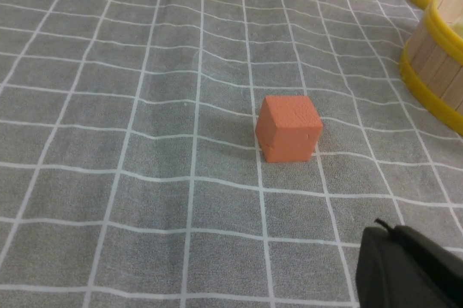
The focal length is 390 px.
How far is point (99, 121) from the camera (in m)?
0.280
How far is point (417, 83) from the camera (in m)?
0.379
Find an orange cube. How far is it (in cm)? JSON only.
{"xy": [288, 127], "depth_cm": 26.4}
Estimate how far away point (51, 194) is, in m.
0.230
